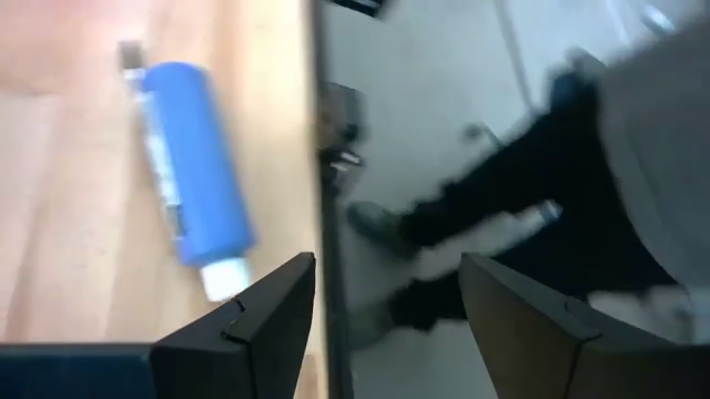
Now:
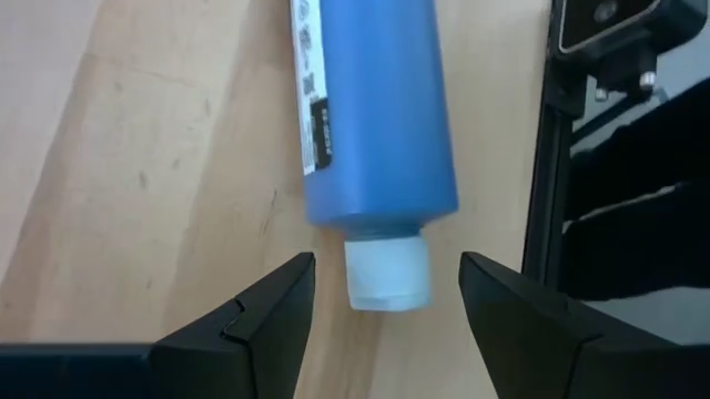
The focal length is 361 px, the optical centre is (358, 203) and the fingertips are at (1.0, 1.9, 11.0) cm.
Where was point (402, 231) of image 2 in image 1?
[230, 256]
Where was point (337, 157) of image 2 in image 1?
[189, 229]
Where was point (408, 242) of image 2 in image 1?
[235, 261]
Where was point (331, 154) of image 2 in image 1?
[186, 229]
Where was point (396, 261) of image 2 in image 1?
[230, 272]
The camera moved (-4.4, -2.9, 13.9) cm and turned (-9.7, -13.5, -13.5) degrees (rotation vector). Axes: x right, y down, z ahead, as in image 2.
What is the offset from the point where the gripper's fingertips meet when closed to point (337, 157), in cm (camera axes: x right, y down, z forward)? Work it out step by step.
Match in image 1: (189, 229)
Lens distortion: too large to triangulate
Estimated depth ≈ 9.8 cm
Right of the camera = (x − centre x) × depth / focal length = (337 − 358) × 9.8 / 361 = -0.6 cm
Down from the camera = (y − centre y) × depth / focal length = (157 − 203) × 9.8 / 361 = -1.2 cm
Offset = (right, down, depth) − fingertips = (-0.6, -1.2, 9.8) − (1.0, 1.9, 11.0) = (-1.6, -3.1, -1.2) cm
Would closing now pinch that exact spot? no
